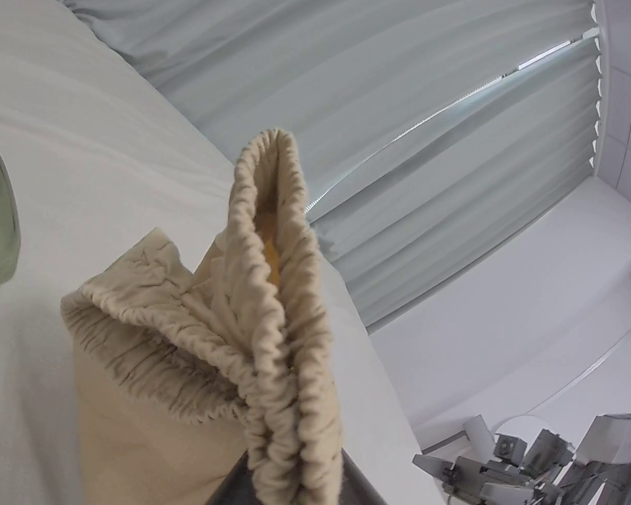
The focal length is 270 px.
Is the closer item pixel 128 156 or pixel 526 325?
pixel 128 156

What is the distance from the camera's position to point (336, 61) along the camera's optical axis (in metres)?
0.97

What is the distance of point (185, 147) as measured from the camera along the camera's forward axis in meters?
0.69

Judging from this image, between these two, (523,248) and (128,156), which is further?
(523,248)

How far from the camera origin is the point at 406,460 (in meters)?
0.65

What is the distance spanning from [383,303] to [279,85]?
1.65 meters

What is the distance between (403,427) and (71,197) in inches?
44.42

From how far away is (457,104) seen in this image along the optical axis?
1219mm

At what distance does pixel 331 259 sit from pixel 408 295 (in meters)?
0.82

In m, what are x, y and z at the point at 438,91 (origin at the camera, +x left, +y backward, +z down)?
(-0.591, -1.155, -0.779)

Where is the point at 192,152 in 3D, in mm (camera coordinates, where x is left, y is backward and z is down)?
(347, -718, -299)

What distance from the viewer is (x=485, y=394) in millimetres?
1985

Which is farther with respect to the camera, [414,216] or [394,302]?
[394,302]

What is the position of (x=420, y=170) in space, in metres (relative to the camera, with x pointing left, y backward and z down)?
(-0.555, -1.385, -0.443)

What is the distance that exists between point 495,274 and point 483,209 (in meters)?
0.59

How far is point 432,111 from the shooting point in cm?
121.3

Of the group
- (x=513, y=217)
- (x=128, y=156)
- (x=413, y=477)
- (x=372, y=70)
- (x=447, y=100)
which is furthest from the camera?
(x=513, y=217)

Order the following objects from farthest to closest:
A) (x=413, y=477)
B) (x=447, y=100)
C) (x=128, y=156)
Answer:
(x=447, y=100) > (x=413, y=477) > (x=128, y=156)

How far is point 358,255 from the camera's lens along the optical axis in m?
1.70

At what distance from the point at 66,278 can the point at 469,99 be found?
1.67m

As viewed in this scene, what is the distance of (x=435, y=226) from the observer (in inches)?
67.46

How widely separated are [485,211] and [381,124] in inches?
42.55

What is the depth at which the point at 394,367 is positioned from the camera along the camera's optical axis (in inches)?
77.91
